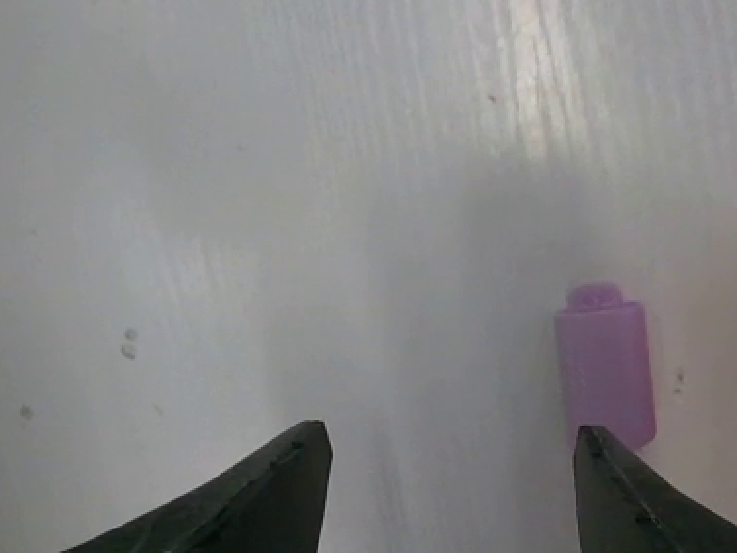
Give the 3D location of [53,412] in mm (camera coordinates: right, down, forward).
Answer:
(-94, 42, 244)

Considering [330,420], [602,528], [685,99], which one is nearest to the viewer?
[602,528]

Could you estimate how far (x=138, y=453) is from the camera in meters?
0.240

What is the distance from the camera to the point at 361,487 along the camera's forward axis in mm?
228

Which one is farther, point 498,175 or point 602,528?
point 498,175

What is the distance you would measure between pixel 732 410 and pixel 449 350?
0.082m

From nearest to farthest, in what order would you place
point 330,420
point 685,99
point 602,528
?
1. point 602,528
2. point 685,99
3. point 330,420

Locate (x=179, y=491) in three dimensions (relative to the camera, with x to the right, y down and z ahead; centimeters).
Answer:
(-5.7, 6.6, 23.9)

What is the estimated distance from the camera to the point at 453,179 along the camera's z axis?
8.38 inches

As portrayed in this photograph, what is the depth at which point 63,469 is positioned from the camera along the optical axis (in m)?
0.246

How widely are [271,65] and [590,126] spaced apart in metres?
0.088

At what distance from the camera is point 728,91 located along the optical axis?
196 millimetres

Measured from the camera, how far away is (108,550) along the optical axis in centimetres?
8.7

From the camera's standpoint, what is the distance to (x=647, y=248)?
0.204 meters

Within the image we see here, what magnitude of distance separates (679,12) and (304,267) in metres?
0.122

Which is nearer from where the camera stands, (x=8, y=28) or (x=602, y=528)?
(x=602, y=528)

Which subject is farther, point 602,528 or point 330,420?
point 330,420

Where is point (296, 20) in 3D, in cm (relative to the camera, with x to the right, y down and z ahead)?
(-1.8, -6.8, 21.7)

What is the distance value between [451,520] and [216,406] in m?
0.078

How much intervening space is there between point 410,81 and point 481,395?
8.9 centimetres

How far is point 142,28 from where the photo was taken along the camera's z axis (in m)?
0.225

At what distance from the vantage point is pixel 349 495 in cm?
22.9

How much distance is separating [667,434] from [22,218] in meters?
0.196
